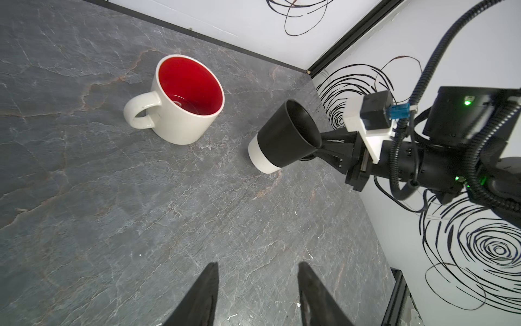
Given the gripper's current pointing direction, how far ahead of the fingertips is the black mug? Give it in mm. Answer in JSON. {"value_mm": 190}
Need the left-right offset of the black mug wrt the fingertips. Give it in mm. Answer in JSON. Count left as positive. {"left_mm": -44}
